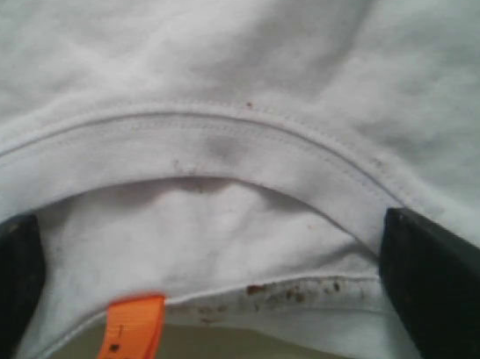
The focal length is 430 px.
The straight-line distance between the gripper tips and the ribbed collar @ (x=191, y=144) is 1 in.
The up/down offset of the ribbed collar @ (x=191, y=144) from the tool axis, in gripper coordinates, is 1 in up.
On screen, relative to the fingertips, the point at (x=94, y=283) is lower.
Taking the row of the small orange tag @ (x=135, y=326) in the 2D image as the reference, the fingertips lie above it.
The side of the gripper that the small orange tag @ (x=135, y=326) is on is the left.
